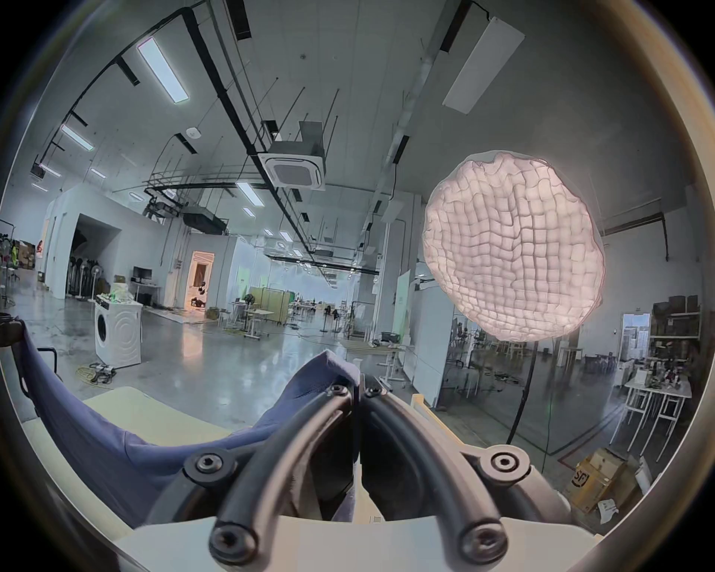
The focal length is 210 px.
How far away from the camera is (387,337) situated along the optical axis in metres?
4.056

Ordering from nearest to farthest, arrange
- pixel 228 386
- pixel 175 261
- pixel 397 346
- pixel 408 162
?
pixel 228 386 < pixel 397 346 < pixel 408 162 < pixel 175 261

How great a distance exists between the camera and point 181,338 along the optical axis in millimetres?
3468

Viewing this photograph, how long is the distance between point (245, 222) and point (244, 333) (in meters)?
4.106

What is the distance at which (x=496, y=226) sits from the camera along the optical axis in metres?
0.616

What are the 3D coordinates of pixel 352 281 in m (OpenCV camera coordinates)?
(-0.182, -0.161, 7.508)

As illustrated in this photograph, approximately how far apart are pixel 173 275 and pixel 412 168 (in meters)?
8.310

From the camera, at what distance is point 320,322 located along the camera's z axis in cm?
707.7

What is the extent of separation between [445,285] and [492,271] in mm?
270

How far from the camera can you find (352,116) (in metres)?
3.596

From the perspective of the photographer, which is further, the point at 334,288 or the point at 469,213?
the point at 334,288

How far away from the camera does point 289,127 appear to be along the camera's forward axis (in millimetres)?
4000

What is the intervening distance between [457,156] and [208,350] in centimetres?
692.0

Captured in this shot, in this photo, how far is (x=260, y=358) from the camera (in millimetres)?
4021

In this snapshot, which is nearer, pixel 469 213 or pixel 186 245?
pixel 469 213

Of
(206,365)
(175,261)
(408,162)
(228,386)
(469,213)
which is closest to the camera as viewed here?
(469,213)

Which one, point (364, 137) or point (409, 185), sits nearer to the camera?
point (364, 137)

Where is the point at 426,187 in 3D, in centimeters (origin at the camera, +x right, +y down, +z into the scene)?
(201.9, -290.1, 555.4)

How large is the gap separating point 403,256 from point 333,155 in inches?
145.96

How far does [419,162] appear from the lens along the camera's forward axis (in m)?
4.618

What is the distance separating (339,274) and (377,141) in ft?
15.279

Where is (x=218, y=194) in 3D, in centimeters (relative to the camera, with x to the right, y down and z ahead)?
(-504.9, -333.9, 612.8)

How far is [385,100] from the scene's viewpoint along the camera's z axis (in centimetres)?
303.2
